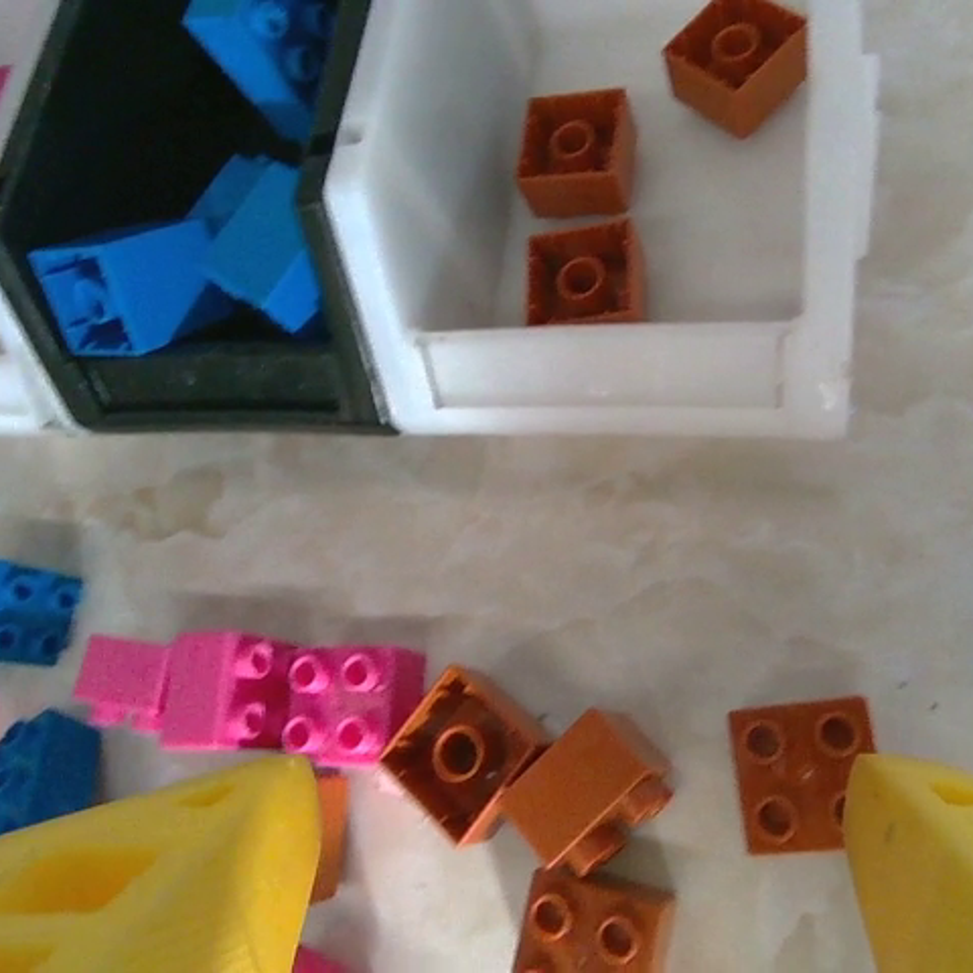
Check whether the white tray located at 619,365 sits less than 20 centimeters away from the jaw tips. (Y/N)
Y
